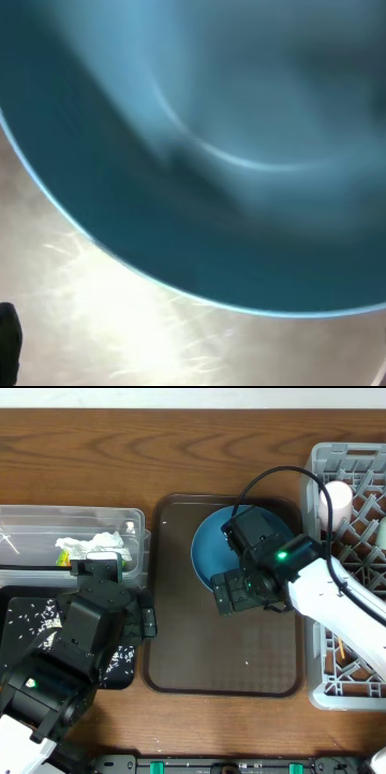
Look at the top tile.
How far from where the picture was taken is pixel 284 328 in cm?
17.8

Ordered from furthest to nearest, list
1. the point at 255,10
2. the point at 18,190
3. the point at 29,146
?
the point at 18,190 > the point at 255,10 > the point at 29,146

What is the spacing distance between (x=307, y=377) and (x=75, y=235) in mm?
132

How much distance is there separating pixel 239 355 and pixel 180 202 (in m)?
0.08

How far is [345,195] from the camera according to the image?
0.16m

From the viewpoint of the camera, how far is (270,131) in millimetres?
161

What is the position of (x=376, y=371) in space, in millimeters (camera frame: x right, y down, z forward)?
(88, 86, 178)

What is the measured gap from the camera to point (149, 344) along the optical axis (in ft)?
0.61

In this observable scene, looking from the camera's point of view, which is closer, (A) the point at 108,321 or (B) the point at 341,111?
(B) the point at 341,111

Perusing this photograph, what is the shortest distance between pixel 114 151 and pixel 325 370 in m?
0.14

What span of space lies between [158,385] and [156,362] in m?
0.01

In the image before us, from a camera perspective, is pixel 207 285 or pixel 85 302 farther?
pixel 85 302

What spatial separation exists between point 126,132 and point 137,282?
72mm

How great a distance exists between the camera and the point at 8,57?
4.83 inches

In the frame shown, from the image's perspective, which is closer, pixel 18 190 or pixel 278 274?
pixel 278 274

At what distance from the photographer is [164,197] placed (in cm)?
15.6

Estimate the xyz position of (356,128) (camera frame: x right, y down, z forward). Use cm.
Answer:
(6.8, -2.7, 15.7)

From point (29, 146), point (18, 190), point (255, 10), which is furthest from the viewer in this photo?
point (18, 190)

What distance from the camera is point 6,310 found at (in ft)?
0.30

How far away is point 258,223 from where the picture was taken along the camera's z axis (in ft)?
0.52

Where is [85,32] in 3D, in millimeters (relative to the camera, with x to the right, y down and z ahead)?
(-40, -60, 143)

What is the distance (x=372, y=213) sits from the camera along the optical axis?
0.15 meters

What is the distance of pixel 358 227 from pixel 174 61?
0.329 ft
